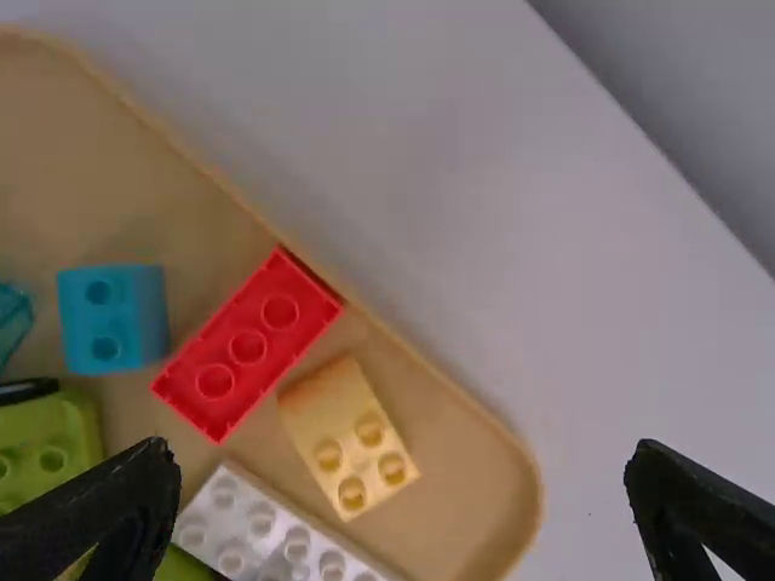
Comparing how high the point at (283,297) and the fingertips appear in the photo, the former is higher.
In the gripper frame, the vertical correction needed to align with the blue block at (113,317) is 0.3 cm up.
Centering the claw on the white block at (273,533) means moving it 4.6 cm to the left and 8.2 cm down.
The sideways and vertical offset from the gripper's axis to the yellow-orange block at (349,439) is 1.8 cm to the left and 5.0 cm down.
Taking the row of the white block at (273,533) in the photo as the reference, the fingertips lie above it.
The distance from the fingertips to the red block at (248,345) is 9.2 cm.
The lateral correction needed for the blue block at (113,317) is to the left.
